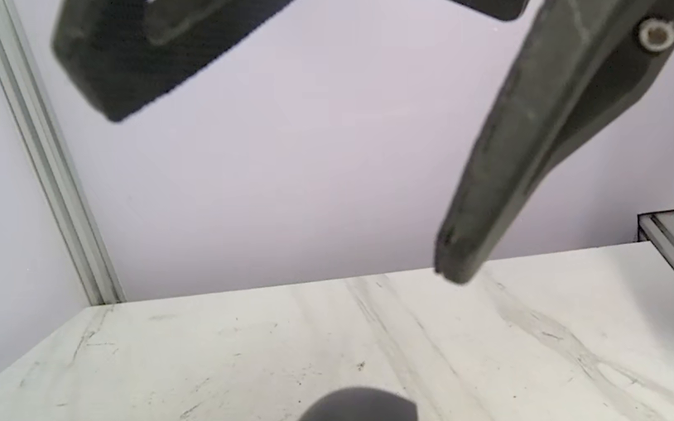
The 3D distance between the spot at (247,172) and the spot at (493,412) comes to 18.3 in.
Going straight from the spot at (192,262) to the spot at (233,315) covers 7.1 in.
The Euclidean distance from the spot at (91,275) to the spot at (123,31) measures 31.4 in.
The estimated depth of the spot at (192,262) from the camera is 31.9 in.
